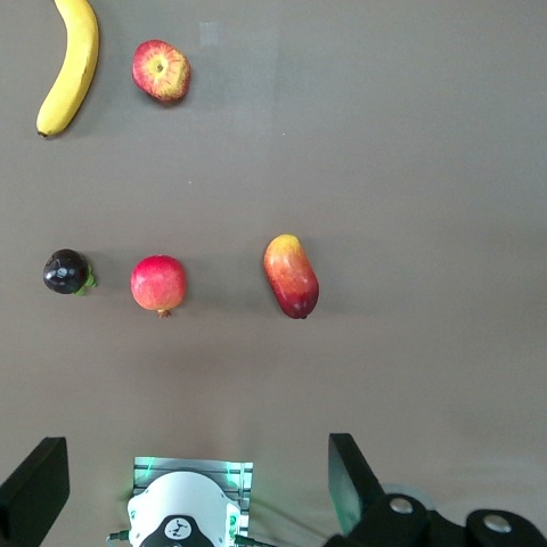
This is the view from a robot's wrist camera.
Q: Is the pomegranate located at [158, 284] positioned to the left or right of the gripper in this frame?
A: left
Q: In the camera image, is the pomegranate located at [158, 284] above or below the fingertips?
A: above
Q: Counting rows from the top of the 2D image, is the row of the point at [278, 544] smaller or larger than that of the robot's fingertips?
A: larger
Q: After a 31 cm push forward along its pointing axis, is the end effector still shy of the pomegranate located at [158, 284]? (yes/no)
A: yes
